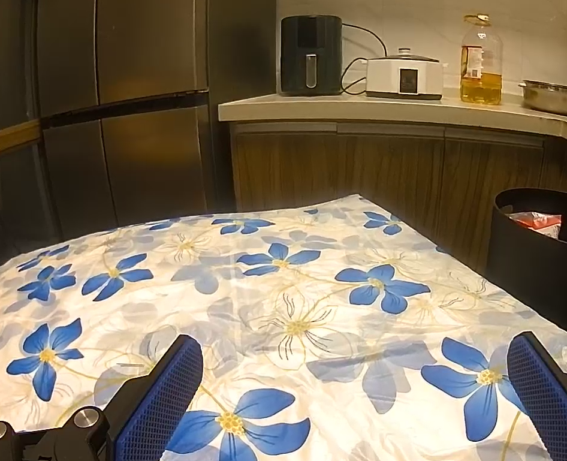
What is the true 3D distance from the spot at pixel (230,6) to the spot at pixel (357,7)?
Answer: 60 cm
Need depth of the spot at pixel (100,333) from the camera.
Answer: 33 cm
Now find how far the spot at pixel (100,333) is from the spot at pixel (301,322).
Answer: 21 cm
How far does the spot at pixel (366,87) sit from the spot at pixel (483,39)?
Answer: 47 cm
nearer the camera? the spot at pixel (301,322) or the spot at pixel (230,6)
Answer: The spot at pixel (301,322)
